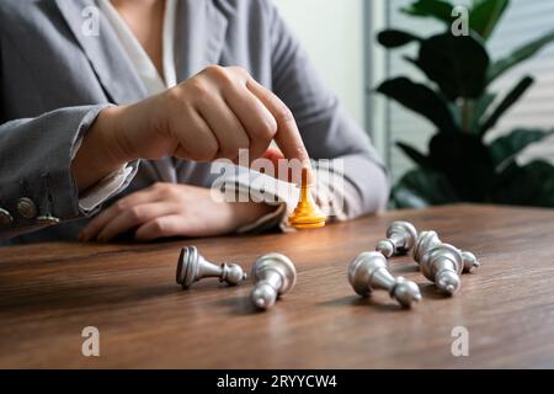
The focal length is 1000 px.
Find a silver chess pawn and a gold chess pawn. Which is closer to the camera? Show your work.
Silver chess pawn: pixel (381, 278), depth ≈ 56.9 cm
Gold chess pawn: pixel (307, 208), depth ≈ 68.7 cm
Depths: 56.9 < 68.7
Closer to the camera: silver chess pawn
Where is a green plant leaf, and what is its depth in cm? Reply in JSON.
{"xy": [419, 101], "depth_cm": 151.6}
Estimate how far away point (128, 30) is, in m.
0.992
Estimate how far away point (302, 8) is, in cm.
185.9
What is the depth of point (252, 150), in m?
0.630
